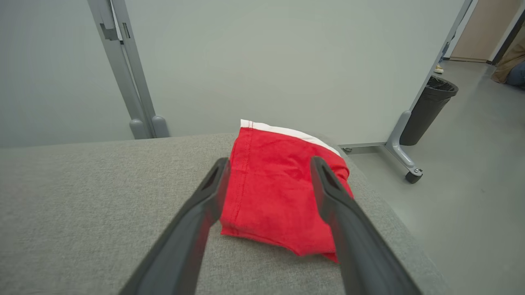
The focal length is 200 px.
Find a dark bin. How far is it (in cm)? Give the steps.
Pixel: (412, 133)
Endpoints: (411, 145), (446, 80)
Size in pixels = √((446 - 411)² + (145 - 80)²) = 74 px
Actual size ≈ 30.7 cm
Depth = focal length × actual size / size in pixels = 200 × 30.7 / 74 = 83.0 cm
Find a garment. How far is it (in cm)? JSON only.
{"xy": [270, 214], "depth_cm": 18.5}
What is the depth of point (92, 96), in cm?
53.2
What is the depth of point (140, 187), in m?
0.245
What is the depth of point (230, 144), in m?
0.328
